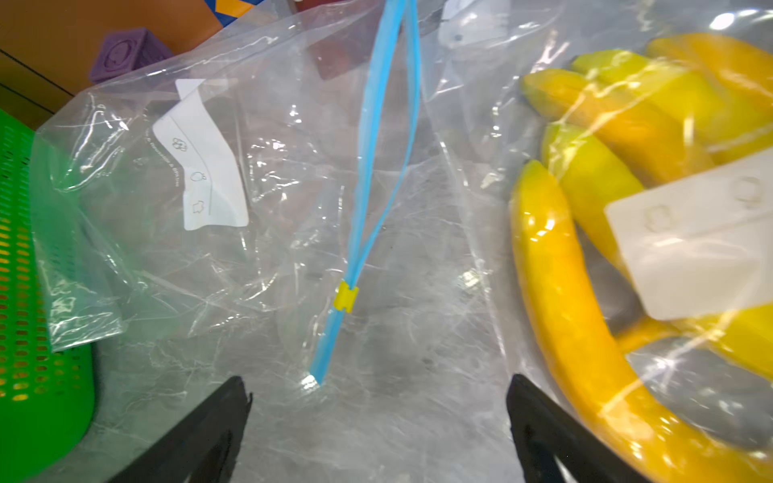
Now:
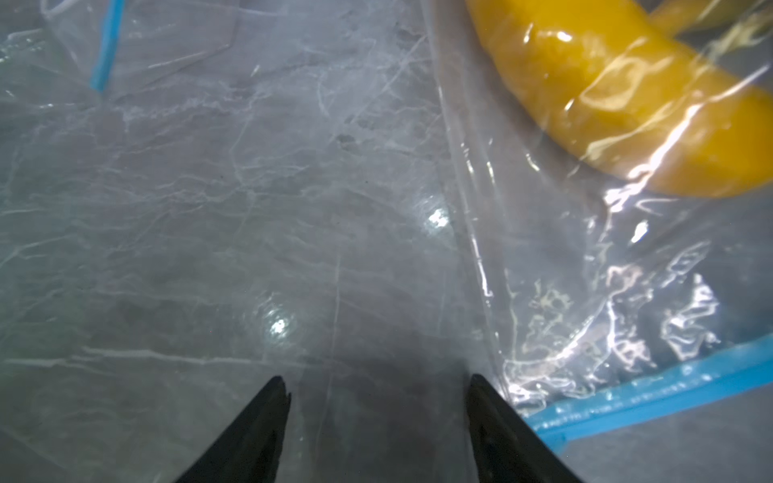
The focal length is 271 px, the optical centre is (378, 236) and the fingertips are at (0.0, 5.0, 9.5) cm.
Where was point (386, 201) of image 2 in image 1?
[455, 410]
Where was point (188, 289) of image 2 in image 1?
[327, 455]
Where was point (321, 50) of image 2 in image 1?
[410, 297]
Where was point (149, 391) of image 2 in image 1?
out of view
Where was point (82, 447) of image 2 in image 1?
out of view
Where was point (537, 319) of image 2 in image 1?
out of view
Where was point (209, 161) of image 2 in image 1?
[340, 365]
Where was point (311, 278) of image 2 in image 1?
[406, 459]
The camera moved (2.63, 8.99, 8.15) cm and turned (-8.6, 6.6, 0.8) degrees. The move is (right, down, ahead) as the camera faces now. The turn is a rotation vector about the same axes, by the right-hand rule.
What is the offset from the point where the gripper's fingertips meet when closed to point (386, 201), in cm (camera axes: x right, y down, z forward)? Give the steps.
Match in image 1: (455, 410)
Lens distortion: small, but non-square pixels can throw off triangulation
Depth by eye ~ 11.0 cm
Right of the camera = (x - centre x) * depth / focal length = (386 - 378) * 11.0 / 271 = 0.3 cm
Down from the camera = (y - centre y) * depth / focal length = (201 - 236) * 11.0 / 271 = -1.4 cm
From the fingertips = (right, down, depth) - fingertips = (0.3, -1.4, 11.0) - (0.0, 5.0, 9.5) = (0.3, -6.4, 1.5) cm
Between the fingers? no
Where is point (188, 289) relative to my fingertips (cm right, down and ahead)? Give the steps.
Match in image 1: (327, 455)
Lens distortion: small
Corrected for the turn = (327, 455) rotated by (8.6, -6.6, -0.8) degrees = (303, 400)
Disparity in x = 303 - 188 = 115 px
Pixels from centre = 303 - 378 = -75 px
Depth = (focal length * move right - pixels from centre * move ahead) / disparity = (271 * 2.63 - (-75) * 8.15) / 115 = (712.73 - (-611.25)) / 115 = 1323.98 / 115 = 11.5 cm
Right of the camera ~ -8.1 cm
Down from the camera ~ 2.1 cm
From the fingertips = (right, down, depth) - fingertips = (-8.1, 2.1, 11.5) - (0.0, 5.0, 9.5) = (-8.1, -2.9, 2.0) cm
Between the fingers? no
